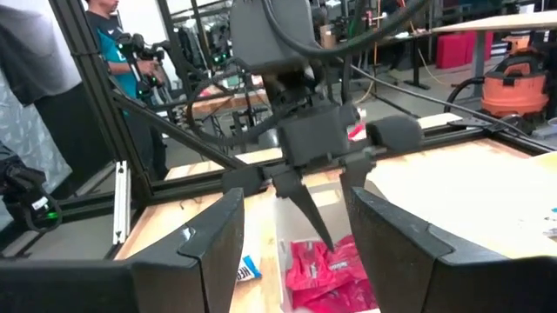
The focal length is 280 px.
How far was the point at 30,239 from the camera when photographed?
2.245 m

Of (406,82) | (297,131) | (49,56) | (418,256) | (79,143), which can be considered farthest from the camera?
(406,82)

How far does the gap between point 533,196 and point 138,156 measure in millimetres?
646

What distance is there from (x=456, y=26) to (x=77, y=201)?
3656mm

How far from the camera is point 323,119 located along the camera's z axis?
0.745 ft

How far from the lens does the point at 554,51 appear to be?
2288 mm

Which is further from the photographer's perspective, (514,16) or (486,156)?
(514,16)

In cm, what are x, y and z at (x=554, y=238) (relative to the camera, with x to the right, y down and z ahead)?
(31.6, 9.7, 31.9)

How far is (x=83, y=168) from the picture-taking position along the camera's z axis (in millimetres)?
2927

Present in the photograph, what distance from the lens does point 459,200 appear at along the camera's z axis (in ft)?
1.373

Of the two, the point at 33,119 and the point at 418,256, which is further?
the point at 33,119

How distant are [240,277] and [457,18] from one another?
510.7 centimetres

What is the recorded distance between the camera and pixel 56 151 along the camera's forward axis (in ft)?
8.461

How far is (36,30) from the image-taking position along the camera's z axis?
8.311 feet

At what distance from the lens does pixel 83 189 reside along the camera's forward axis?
2854 millimetres

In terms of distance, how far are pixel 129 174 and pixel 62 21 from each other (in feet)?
0.911

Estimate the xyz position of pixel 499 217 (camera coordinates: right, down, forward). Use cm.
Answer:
(29.3, 8.4, 36.7)
